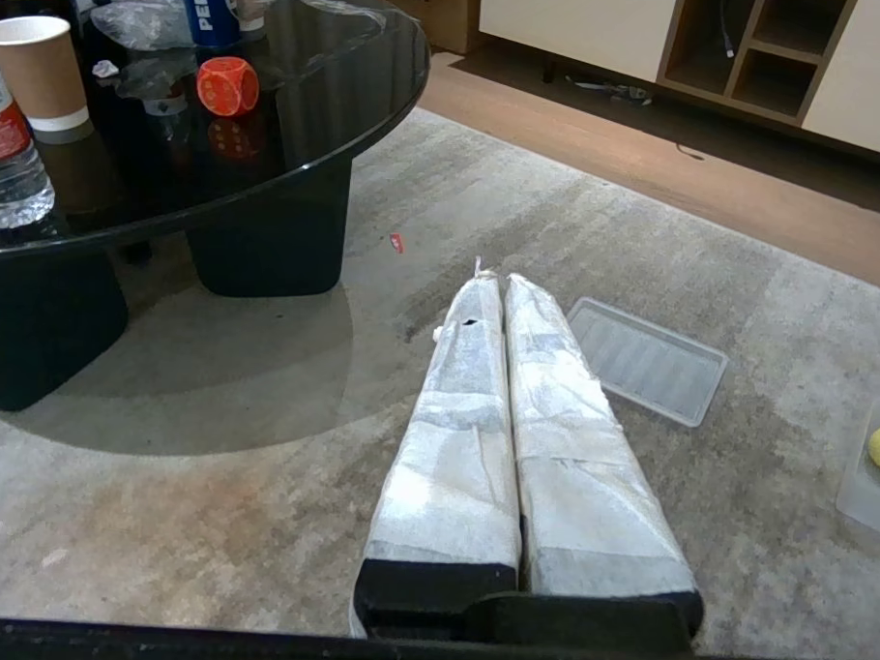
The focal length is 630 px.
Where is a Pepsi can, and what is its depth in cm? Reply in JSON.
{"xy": [214, 16], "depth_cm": 81.5}
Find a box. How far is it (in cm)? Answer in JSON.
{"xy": [446, 16], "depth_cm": 203.5}
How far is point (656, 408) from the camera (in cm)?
96.6
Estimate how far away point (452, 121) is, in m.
1.705
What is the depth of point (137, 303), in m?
1.113
